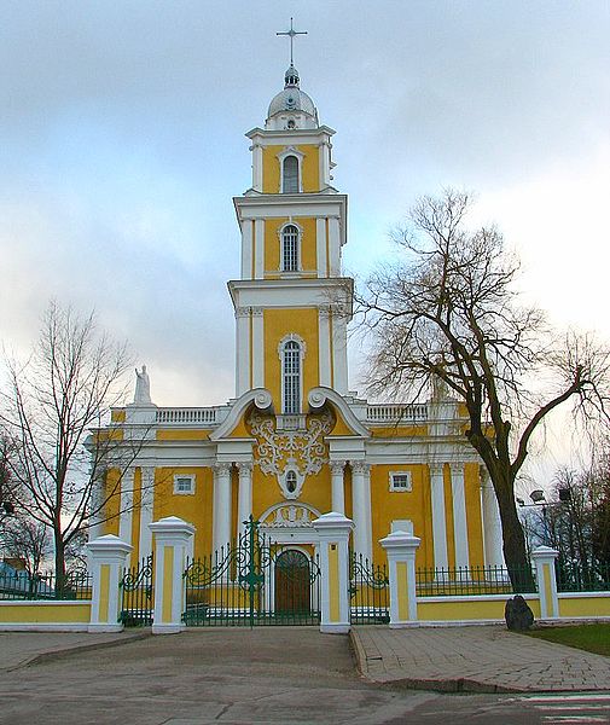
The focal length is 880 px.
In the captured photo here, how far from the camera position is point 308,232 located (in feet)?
123

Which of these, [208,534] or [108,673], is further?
[208,534]

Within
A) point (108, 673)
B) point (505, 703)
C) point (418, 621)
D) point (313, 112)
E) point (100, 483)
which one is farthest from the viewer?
point (313, 112)

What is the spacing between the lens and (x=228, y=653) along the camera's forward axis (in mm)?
13883

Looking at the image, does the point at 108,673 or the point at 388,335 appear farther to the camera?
the point at 388,335

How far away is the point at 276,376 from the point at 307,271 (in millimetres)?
4760

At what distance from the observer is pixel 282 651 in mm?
14297

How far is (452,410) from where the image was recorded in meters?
34.9

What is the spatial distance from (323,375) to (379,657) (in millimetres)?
23248

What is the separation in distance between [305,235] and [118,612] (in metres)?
21.2

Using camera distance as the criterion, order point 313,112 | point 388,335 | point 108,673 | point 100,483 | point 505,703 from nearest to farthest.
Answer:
point 505,703 → point 108,673 → point 388,335 → point 100,483 → point 313,112

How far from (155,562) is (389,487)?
16.4 metres

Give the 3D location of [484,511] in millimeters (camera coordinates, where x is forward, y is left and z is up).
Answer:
(34656, -7094, -5880)

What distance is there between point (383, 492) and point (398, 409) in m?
3.43

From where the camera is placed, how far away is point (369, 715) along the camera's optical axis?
792 cm

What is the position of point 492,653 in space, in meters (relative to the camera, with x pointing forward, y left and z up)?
(13.19, -2.81, -4.36)

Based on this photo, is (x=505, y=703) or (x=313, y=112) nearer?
(x=505, y=703)

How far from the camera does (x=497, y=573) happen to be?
2850 cm

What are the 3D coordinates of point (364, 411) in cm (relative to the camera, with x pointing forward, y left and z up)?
(3569, -240, -199)

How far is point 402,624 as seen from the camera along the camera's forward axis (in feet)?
65.1

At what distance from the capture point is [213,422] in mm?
35688

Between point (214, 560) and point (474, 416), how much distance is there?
1400cm

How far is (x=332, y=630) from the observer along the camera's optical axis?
19.2 meters
